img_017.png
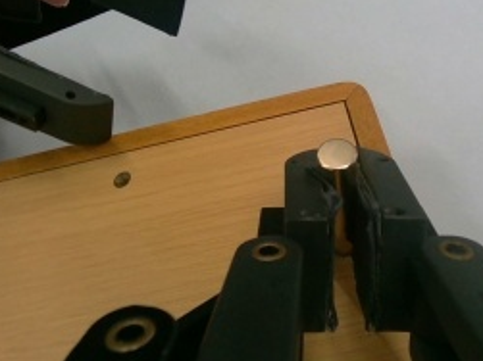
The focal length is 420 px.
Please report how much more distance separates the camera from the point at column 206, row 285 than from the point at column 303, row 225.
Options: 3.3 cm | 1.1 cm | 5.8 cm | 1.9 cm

3.3 cm

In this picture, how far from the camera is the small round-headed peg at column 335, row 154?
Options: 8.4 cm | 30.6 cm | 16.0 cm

8.4 cm

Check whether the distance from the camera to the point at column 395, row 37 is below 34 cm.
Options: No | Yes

Yes

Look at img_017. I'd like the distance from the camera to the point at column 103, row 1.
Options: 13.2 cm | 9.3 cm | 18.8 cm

18.8 cm

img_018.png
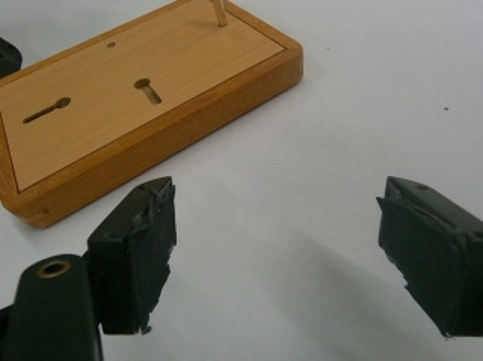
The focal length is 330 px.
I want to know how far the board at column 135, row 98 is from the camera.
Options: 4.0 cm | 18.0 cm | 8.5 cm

18.0 cm

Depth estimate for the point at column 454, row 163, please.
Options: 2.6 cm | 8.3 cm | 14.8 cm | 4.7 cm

14.8 cm

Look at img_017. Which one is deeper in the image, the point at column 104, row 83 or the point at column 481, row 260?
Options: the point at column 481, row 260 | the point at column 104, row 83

the point at column 104, row 83

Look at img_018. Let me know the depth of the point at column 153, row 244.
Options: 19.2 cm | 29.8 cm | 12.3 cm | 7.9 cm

7.9 cm

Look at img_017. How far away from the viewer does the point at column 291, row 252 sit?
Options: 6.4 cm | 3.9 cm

6.4 cm

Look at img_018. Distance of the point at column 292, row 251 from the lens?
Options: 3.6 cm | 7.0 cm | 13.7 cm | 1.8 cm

13.7 cm

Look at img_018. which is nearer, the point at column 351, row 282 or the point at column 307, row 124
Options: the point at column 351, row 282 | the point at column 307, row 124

the point at column 351, row 282

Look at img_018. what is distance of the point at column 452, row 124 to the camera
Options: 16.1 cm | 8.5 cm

16.1 cm

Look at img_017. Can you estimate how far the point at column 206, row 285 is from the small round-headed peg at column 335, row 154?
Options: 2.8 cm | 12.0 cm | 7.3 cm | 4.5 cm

4.5 cm

